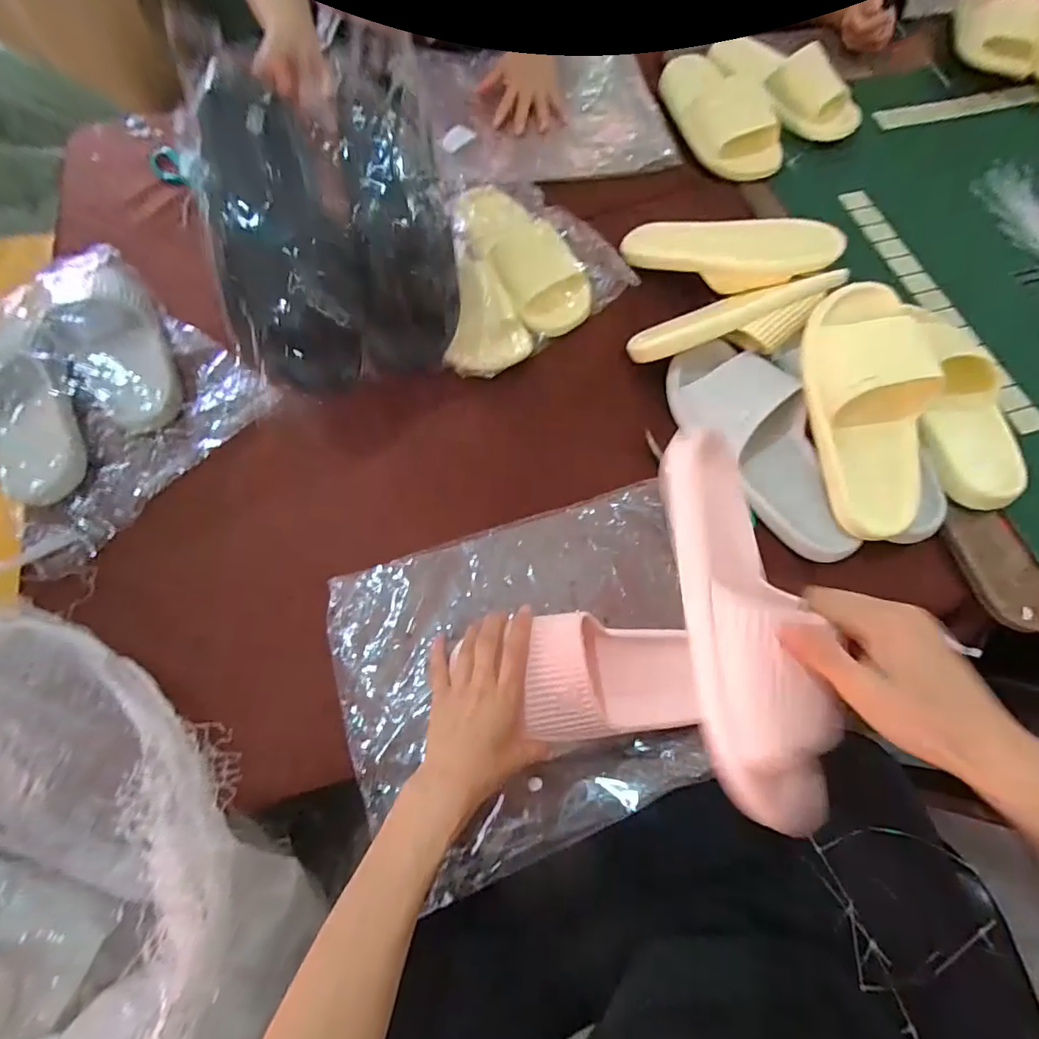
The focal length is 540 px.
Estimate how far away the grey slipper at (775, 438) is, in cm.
56.8
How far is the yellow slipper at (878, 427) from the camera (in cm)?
52.7
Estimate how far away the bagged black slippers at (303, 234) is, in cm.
53.8
